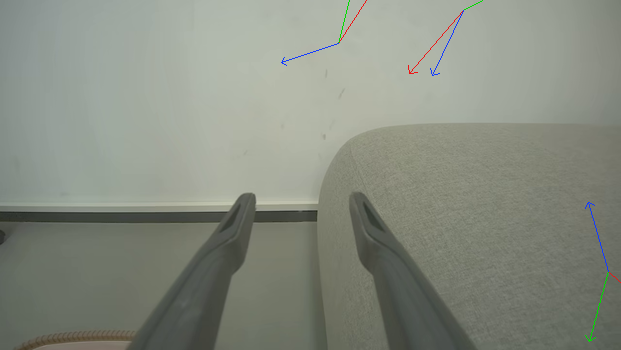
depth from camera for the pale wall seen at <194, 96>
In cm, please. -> 45.4cm.
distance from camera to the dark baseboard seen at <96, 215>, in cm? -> 61.0cm.
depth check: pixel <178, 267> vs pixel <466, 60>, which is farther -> Pixel <178, 267>.
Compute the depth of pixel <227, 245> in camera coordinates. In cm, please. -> 8.5cm.
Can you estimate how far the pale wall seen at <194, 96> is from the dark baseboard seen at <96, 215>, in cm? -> 45.3cm.
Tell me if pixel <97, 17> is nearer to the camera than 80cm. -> Yes.
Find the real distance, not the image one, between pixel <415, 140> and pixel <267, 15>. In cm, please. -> 32.1cm.
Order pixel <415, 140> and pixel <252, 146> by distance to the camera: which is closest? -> Pixel <415, 140>.
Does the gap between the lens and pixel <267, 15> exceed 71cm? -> No.
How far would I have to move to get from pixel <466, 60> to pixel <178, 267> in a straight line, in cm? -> 72.5cm.
